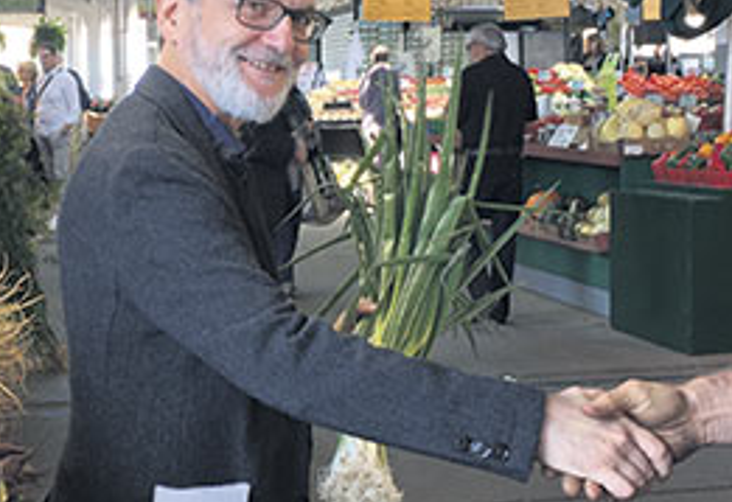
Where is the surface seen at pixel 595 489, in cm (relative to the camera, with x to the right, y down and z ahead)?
(28, 29, 154)

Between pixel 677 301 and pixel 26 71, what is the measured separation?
9579 mm

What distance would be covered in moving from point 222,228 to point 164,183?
94mm

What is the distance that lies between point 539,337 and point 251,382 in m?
6.07

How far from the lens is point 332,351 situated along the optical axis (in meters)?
1.47

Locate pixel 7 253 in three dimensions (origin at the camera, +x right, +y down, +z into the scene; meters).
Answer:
(-1.63, 0.01, 5.51)

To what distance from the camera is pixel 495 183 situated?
326 inches

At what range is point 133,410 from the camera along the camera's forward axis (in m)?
1.62

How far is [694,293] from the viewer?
6.73 metres

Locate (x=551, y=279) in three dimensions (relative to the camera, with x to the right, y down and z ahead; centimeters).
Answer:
(130, 19, 887)

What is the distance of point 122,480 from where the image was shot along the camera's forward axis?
1.64 m

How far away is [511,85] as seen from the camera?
27.2 ft

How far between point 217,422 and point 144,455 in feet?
0.35

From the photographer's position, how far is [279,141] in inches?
145

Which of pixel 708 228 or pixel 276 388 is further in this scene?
pixel 708 228

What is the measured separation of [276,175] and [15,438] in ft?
7.68

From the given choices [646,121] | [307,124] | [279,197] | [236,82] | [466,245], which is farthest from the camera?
[646,121]

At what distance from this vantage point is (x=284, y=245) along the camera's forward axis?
131 inches

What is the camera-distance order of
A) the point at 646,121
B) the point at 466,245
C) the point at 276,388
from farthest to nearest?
the point at 646,121, the point at 466,245, the point at 276,388

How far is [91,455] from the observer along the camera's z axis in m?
1.69

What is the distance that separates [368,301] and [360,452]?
1.37 feet

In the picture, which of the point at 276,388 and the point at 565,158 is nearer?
the point at 276,388

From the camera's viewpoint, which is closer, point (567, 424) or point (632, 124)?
point (567, 424)
